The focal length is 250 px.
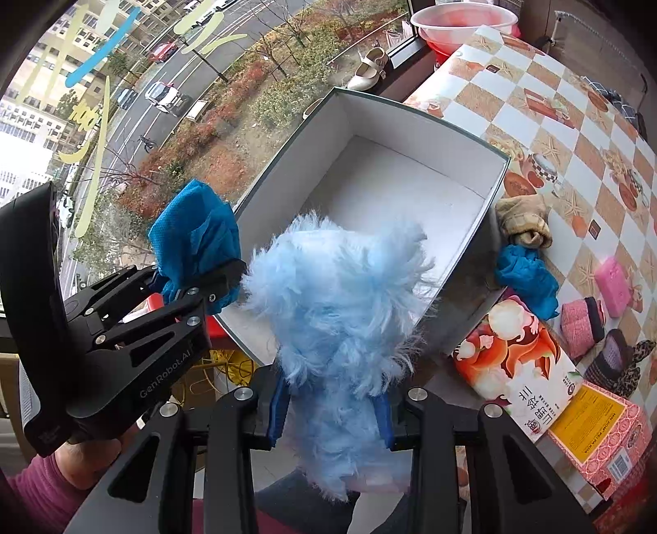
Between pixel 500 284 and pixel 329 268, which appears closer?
pixel 329 268

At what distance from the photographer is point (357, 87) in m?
0.686

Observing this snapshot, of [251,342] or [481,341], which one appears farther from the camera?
[251,342]

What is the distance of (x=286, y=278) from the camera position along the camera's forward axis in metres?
0.094

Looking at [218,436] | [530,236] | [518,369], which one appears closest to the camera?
[218,436]

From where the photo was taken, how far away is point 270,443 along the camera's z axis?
6.2 cm

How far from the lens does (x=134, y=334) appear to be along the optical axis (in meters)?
0.095

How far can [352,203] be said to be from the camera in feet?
1.011

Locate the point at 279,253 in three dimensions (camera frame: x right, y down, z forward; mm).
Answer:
(-21, -11, 101)

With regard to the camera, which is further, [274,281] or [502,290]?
[502,290]

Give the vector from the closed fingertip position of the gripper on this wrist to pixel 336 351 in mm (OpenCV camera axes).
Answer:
(1, -11, -39)

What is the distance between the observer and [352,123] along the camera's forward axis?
0.287 metres

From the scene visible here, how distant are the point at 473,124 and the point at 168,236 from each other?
380 millimetres

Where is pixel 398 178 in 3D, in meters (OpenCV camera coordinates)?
(0.084, -0.128, 0.292)

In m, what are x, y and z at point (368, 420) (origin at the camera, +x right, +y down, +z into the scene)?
(0.015, 0.055, 0.089)

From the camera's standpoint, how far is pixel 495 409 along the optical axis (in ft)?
0.203

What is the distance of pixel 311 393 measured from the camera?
9.5 cm

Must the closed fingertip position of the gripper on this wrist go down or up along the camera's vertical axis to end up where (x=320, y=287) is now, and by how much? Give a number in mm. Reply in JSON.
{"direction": "up", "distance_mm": 34}

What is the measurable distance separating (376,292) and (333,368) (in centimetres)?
3.2

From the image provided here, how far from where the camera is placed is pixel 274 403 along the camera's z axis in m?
0.076

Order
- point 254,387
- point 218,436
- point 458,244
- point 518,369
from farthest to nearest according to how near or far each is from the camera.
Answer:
point 458,244, point 518,369, point 254,387, point 218,436

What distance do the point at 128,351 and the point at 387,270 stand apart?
116mm

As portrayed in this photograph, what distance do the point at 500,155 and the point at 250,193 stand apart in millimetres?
246

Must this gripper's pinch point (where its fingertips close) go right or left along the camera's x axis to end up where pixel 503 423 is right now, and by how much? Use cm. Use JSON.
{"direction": "right", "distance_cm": 5.1}

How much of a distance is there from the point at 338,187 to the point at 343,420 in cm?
28.8

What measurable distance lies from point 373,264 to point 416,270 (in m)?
0.017

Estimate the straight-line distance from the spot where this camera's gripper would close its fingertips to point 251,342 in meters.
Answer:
0.138
